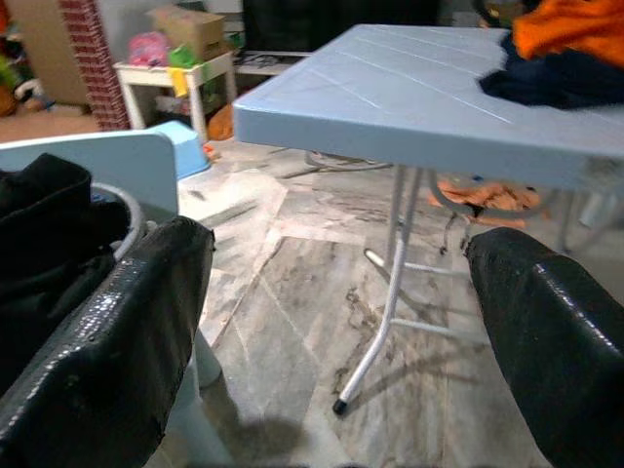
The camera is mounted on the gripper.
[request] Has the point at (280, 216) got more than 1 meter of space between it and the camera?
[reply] yes
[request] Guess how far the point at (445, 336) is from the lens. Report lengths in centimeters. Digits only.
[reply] 111.4
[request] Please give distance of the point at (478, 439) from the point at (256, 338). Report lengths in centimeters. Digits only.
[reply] 60.2
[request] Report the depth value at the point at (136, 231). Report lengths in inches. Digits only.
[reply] 21.1
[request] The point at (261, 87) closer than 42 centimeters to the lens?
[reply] no
